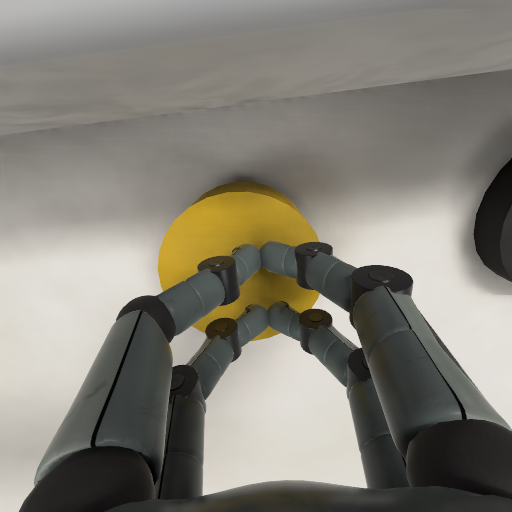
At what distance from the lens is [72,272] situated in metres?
0.199

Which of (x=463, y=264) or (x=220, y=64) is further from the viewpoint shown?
(x=463, y=264)

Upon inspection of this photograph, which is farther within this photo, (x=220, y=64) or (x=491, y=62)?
(x=491, y=62)

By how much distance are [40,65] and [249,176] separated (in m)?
0.125

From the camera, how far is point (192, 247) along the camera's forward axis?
141 millimetres

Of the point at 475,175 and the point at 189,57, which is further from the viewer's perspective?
the point at 475,175

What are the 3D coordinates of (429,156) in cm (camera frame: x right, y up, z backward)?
(11.6, 6.7, -16.8)

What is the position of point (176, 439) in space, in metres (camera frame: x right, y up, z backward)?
(-0.024, -0.056, -0.076)

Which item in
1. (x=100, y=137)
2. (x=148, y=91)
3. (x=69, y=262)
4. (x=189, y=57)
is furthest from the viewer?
(x=69, y=262)

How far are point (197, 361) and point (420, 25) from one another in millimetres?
125

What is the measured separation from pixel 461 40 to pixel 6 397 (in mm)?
412

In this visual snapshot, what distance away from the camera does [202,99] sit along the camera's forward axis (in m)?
0.107

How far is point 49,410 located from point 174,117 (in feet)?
1.028

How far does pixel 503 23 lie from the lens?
0.063m

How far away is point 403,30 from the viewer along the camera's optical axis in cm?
6.0

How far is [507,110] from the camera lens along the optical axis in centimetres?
15.8

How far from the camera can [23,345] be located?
0.227 m

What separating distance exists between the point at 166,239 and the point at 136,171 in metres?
0.063

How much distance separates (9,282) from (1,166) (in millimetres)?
92

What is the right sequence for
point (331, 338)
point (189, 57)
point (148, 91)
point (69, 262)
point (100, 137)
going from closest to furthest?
point (189, 57)
point (148, 91)
point (331, 338)
point (100, 137)
point (69, 262)

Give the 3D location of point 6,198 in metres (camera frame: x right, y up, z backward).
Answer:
(-0.174, 0.040, -0.176)

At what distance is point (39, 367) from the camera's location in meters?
0.237

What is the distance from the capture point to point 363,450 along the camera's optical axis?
7.3cm
